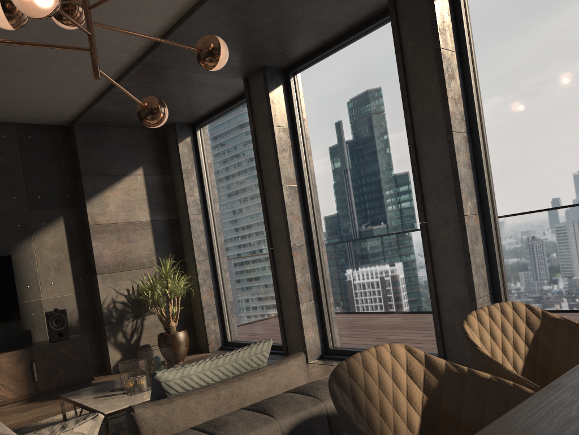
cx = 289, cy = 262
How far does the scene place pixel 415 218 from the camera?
4223 millimetres

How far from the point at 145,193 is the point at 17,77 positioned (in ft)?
7.08

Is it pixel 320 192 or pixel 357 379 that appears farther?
pixel 320 192

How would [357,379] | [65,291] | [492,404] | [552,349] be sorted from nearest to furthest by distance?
[357,379], [492,404], [552,349], [65,291]

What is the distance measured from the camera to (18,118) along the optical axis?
5571 mm

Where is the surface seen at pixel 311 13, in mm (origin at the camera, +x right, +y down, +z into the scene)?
(176, -2012, 4026)

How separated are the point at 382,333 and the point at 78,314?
3643 mm

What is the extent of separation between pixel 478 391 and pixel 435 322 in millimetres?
2588

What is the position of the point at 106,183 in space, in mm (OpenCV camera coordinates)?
(-2247, -982, 6133)

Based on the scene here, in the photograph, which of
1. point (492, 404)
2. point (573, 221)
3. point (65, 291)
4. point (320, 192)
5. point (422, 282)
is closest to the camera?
point (492, 404)

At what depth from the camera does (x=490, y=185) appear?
145 inches

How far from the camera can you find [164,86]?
16.8ft

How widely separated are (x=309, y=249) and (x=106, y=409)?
8.74 feet

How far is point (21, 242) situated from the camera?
5646 millimetres

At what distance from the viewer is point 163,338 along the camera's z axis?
598 centimetres

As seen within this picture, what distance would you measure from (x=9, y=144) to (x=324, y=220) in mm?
3686

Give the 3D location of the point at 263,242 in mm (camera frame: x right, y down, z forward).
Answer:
(-300, -247, 5831)

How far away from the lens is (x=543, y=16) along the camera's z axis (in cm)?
328

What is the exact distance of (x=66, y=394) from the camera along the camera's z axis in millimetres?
3743

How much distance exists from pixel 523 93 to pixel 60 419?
4404 millimetres

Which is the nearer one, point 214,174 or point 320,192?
point 320,192

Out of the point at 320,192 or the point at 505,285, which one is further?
the point at 320,192

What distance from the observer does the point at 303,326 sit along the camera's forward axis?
504 cm
